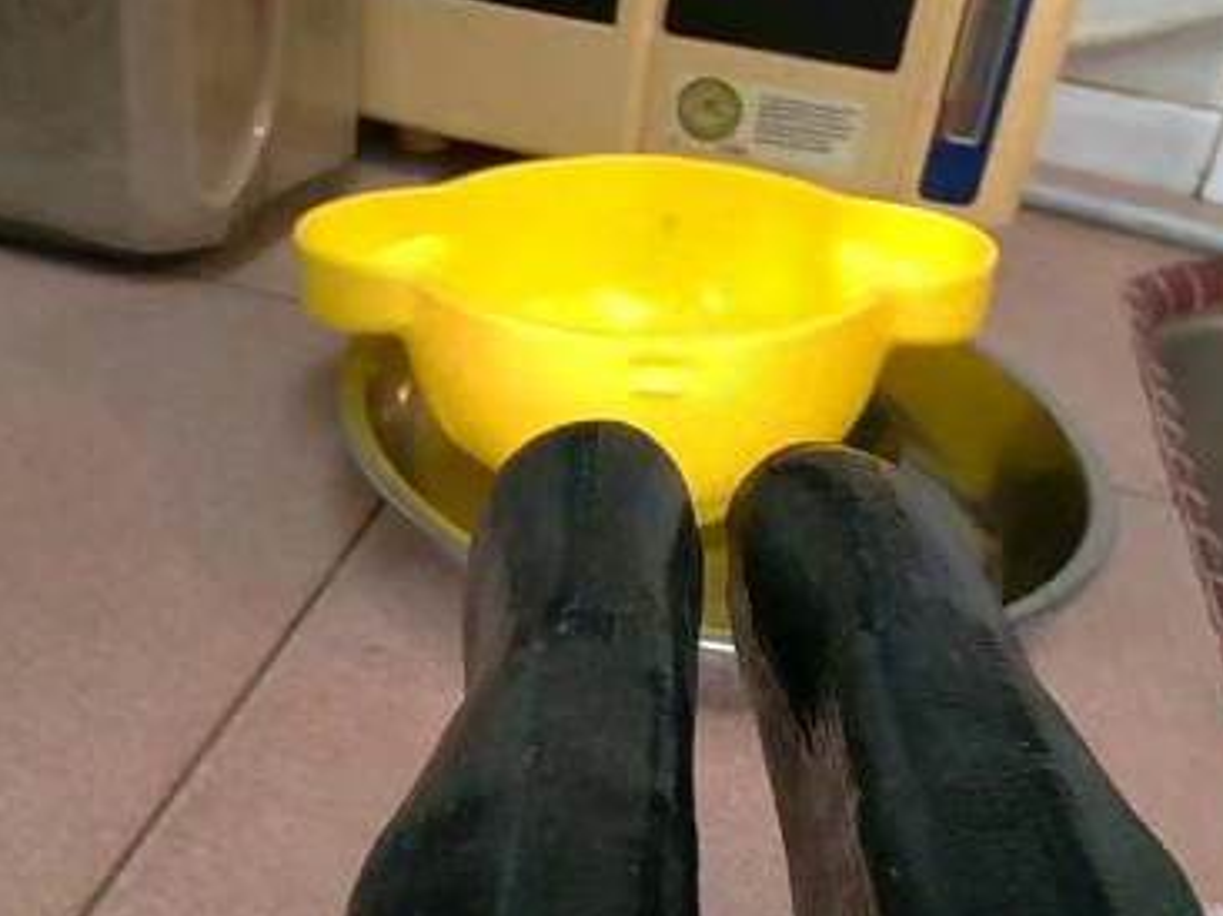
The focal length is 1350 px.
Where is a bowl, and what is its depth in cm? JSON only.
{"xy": [649, 289], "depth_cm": 32.1}
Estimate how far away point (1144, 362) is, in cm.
40.2
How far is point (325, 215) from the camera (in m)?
0.276
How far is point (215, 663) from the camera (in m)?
0.237
